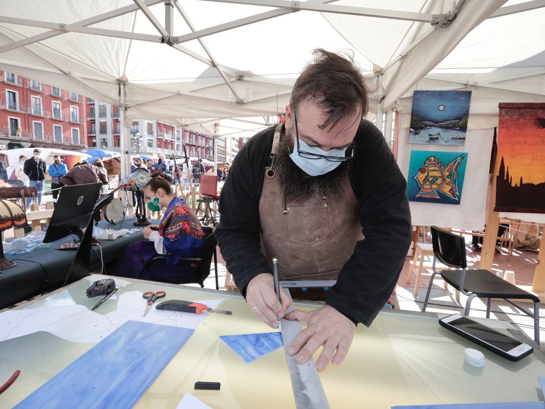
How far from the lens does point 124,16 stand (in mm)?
3615

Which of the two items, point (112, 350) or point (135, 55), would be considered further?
point (135, 55)

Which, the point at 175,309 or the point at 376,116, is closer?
the point at 175,309

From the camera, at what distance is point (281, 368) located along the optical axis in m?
0.87

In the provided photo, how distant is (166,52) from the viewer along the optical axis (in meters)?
4.37

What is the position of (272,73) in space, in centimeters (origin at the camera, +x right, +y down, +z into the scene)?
(0, -206, 455)

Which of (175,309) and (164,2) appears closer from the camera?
(175,309)

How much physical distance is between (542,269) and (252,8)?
4.81m

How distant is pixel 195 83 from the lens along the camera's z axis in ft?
16.0

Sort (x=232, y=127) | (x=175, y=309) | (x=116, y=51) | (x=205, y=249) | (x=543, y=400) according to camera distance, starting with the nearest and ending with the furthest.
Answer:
(x=543, y=400), (x=175, y=309), (x=205, y=249), (x=116, y=51), (x=232, y=127)

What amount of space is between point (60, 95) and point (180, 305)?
3743cm

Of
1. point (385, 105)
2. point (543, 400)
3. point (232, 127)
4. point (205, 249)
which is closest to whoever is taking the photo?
point (543, 400)

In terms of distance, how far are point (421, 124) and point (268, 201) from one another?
2864mm

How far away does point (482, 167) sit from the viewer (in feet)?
11.0

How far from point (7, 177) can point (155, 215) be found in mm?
7434

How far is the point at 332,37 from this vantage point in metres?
3.82

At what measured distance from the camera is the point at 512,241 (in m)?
5.57

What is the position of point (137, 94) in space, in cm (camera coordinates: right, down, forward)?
(-230, -187, 493)

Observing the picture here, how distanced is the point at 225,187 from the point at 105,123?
49360mm

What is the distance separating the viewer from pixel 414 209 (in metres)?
3.57

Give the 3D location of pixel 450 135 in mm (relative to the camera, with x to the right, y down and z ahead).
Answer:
(2067, -798, 3338)

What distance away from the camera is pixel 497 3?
4.70 feet

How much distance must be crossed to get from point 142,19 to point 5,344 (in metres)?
4.20
